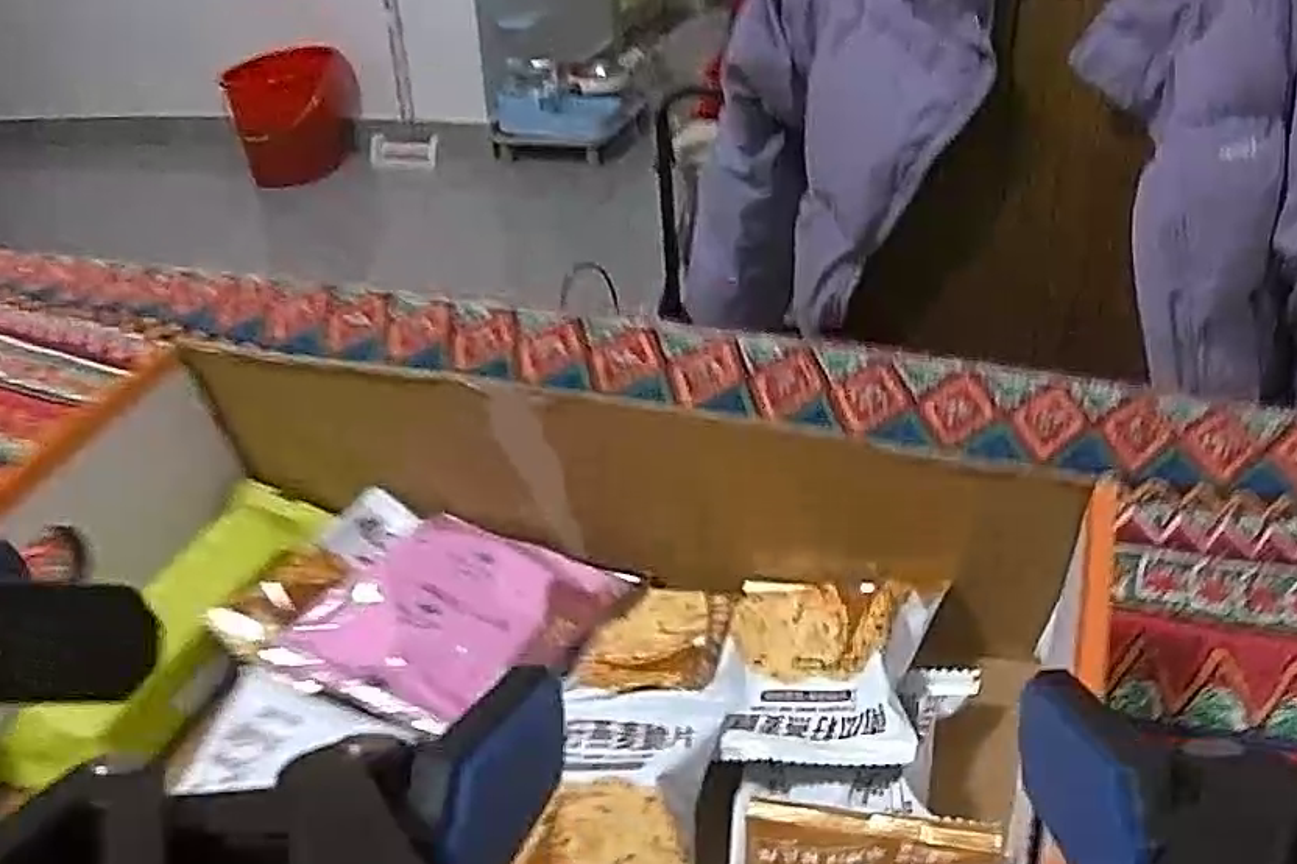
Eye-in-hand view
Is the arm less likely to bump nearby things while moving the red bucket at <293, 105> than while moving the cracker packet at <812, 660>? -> no
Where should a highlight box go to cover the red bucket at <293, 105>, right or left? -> left
